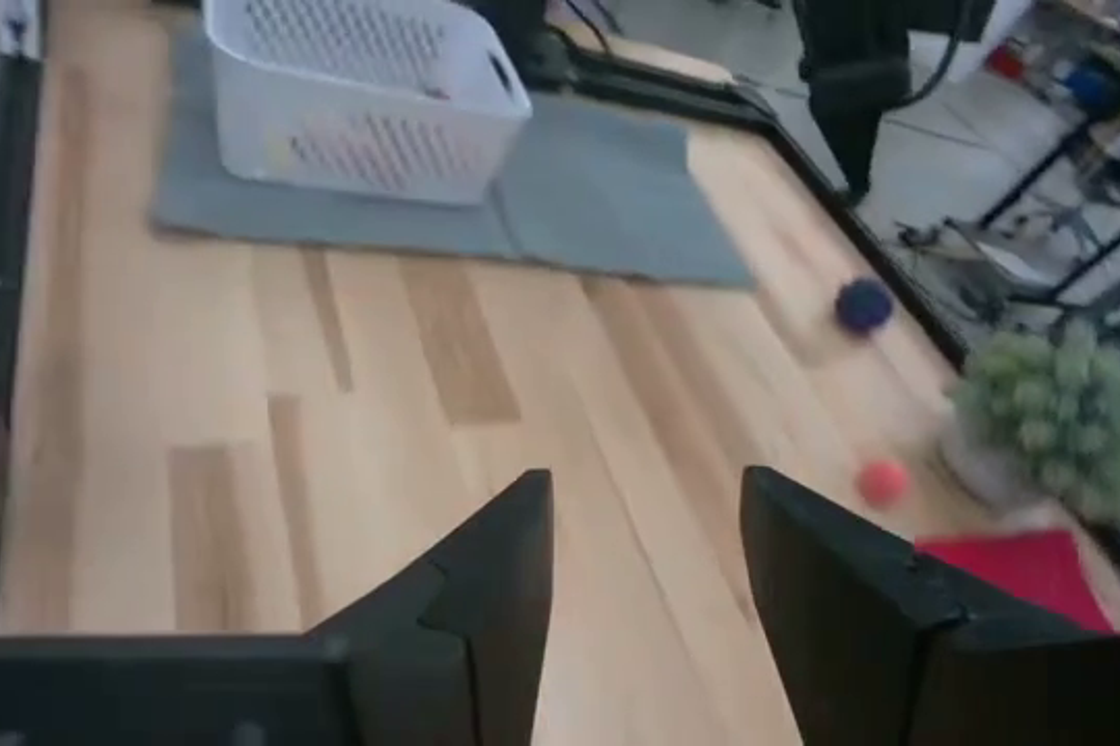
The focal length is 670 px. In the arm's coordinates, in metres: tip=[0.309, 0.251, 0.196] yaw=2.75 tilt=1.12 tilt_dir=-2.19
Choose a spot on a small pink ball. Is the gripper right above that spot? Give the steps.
Small pink ball: at (884, 479)
Going straight down, the gripper lands: below the image
Offset right in the image ≈ 0.308 m
Offset up in the image ≈ 0.191 m
Image right, in the arm's axes = (cos(yaw), sin(yaw)) = (cos(2.75), sin(2.75)) = (-0.924, 0.382)
Image up, in the arm's axes = (-sin(yaw), cos(yaw)) = (-0.382, -0.924)
Move = offset right × image right + offset up × image up = 0.308 × (-0.924, 0.382) + 0.191 × (-0.382, -0.924) = (-0.358, -0.059) m
Goal = tip + move = (0.309, 0.251) + (-0.358, -0.059) = (-0.049, 0.192) m
Length of the move = √((-0.358)² + (-0.059)²) = 0.363 m
Lined up (within 0.02 m)? 0.363 ≥ 0.02, so no
